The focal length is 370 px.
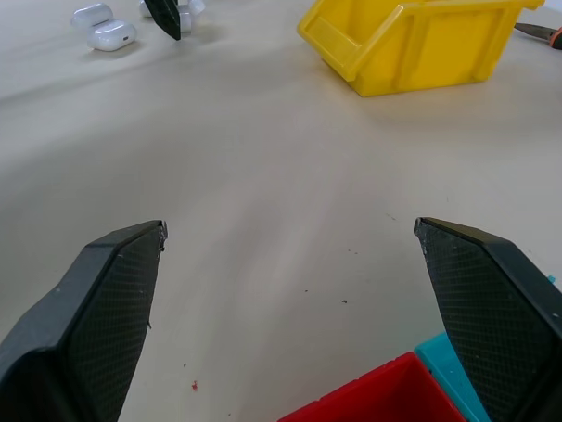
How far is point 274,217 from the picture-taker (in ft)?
0.692

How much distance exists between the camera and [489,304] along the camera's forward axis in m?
0.071

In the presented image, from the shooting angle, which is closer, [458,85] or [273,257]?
[273,257]

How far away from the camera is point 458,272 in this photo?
3.23 inches

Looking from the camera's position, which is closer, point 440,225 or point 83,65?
point 440,225

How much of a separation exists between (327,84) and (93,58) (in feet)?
0.793

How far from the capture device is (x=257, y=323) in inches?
6.43

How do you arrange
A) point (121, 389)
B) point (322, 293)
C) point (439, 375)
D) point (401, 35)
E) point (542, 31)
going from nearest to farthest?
point (121, 389) → point (439, 375) → point (322, 293) → point (401, 35) → point (542, 31)

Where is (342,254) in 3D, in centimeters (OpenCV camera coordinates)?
(3.2, 2.3, 19.2)

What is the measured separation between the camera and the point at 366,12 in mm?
370

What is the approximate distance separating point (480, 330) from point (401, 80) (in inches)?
11.23

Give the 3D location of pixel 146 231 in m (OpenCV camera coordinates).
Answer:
(-0.033, 0.005, 0.090)

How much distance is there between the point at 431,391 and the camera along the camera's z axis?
4.46 inches

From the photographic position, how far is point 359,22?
37.6 cm

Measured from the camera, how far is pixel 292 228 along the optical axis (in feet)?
0.673

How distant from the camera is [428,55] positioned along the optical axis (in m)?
0.307

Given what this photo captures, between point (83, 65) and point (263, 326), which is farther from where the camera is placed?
point (83, 65)

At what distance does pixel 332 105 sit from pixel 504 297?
0.263m

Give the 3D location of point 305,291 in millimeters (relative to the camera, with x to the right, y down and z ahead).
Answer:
(12, 39, 176)

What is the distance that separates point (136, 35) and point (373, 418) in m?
0.405

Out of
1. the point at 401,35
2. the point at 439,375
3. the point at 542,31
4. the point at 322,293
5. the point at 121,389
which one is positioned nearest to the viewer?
the point at 121,389

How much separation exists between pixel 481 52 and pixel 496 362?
33.9cm

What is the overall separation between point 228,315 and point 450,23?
0.923ft
